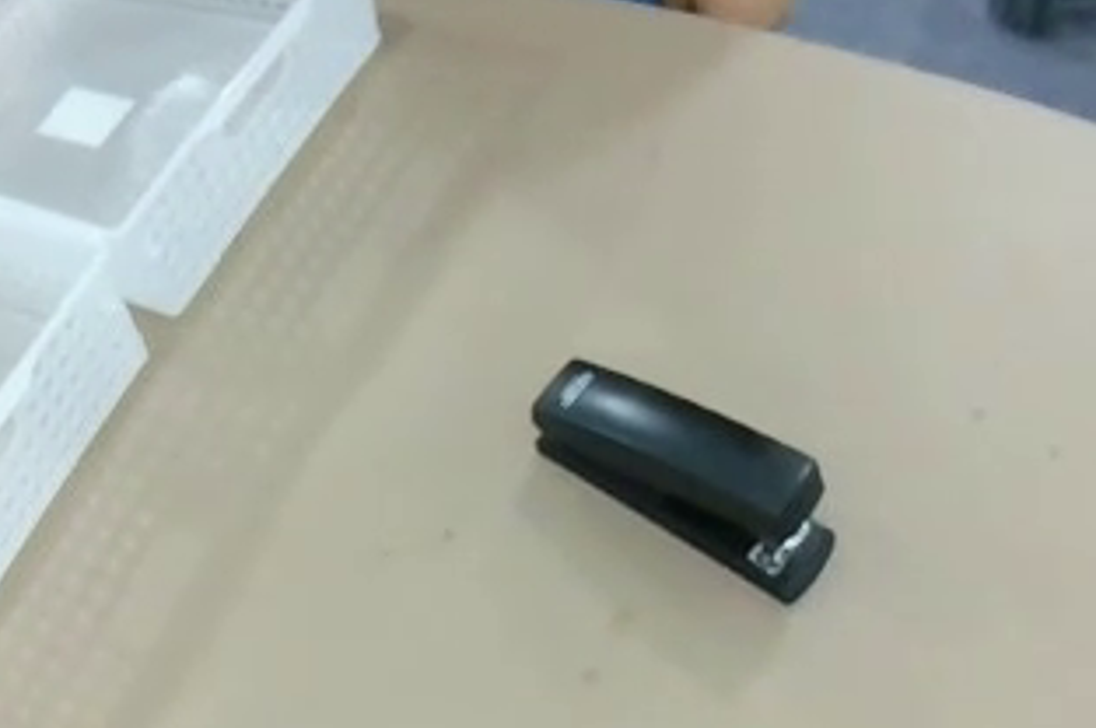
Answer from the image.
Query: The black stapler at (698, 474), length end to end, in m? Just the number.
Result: 0.117
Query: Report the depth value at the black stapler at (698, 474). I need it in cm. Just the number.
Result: 42.3
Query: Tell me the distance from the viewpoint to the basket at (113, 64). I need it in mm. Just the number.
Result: 656
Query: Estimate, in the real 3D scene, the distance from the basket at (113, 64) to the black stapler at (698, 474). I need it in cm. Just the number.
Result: 43.3
